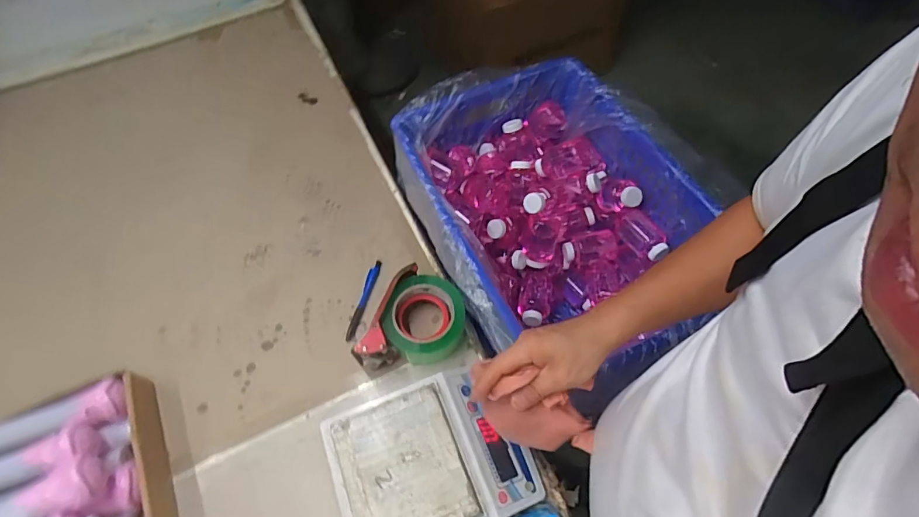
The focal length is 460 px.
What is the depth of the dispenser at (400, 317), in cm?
60.9
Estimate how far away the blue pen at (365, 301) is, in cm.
66.9
